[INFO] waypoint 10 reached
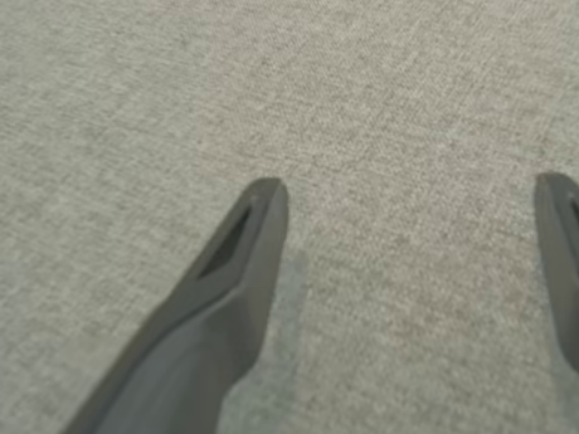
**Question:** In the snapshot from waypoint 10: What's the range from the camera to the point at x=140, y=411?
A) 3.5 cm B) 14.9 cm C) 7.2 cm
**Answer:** C

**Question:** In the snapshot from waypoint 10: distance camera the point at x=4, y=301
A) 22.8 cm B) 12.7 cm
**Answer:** B

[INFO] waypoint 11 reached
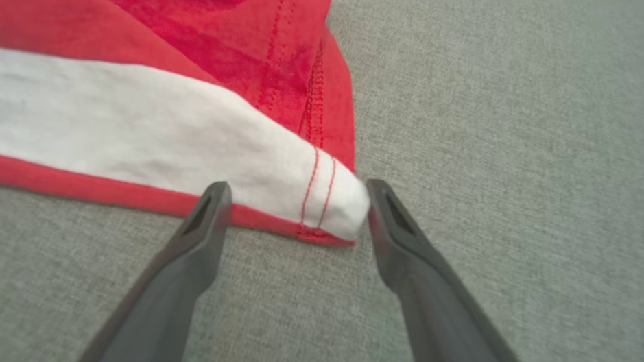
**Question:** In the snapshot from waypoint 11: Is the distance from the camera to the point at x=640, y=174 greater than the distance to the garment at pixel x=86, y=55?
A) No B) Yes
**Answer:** B

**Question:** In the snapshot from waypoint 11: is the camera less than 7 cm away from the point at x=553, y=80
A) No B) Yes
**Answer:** A

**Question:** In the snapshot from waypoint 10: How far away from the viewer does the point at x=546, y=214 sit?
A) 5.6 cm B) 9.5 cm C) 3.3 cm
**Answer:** B

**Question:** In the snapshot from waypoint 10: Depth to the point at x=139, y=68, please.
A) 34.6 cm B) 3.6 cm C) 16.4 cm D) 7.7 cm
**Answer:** C

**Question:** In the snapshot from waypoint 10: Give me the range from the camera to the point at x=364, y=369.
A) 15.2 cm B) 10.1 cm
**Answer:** B

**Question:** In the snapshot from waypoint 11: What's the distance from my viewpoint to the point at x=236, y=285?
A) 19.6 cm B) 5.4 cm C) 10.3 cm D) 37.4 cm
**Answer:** C

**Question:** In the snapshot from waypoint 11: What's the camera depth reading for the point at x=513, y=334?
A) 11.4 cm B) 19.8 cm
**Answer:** A

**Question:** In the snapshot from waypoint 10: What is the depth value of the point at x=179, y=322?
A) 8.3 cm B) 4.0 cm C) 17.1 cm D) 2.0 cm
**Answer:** A

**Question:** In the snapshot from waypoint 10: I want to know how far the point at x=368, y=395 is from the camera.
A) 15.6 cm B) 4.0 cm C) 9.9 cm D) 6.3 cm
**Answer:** C

